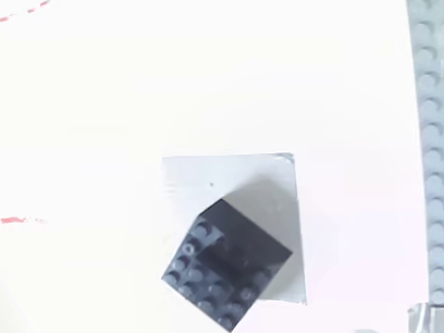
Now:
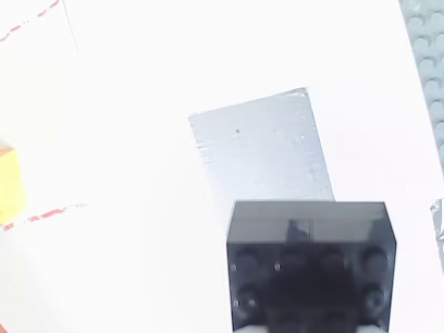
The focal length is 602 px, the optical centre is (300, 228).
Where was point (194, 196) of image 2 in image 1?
[155, 241]
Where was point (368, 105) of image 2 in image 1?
[360, 187]
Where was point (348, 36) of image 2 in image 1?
[353, 105]
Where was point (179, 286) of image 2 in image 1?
[126, 328]
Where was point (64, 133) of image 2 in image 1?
[35, 141]
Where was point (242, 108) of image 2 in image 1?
[220, 160]
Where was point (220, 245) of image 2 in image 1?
[174, 298]
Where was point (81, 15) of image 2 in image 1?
[70, 18]
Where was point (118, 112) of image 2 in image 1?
[90, 133]
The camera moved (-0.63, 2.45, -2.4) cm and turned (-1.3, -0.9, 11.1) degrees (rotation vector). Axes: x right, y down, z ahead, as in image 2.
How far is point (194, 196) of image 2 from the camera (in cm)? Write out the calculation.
In image 1: (155, 241)
Lens distortion: too large to triangulate
Depth by eye ≈ 25.4 cm
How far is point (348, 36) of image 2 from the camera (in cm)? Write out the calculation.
In image 1: (353, 105)
Lens distortion: too large to triangulate
Depth by eye ≈ 20.9 cm
